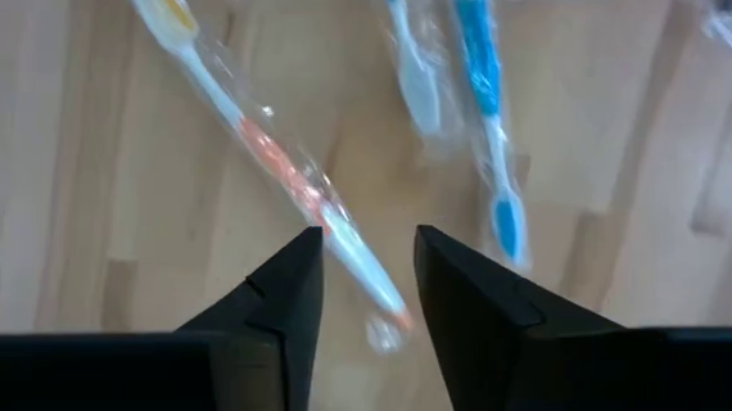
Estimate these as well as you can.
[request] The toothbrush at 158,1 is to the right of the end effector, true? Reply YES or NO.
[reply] NO
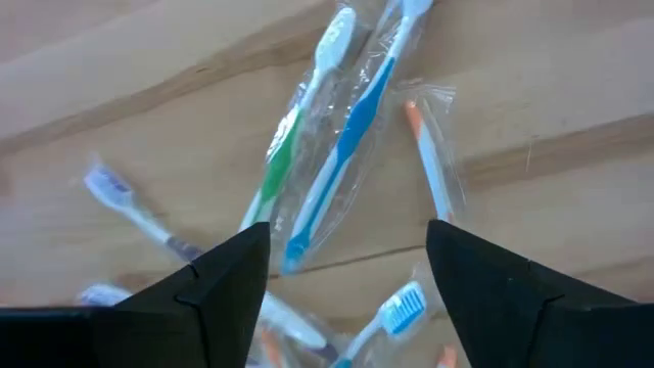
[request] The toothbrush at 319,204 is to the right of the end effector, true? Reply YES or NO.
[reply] NO
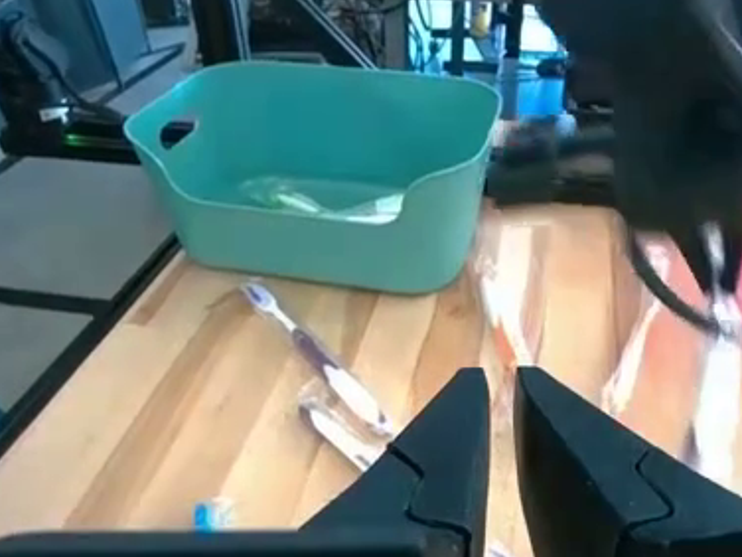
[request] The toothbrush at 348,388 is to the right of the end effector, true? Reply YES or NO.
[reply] NO
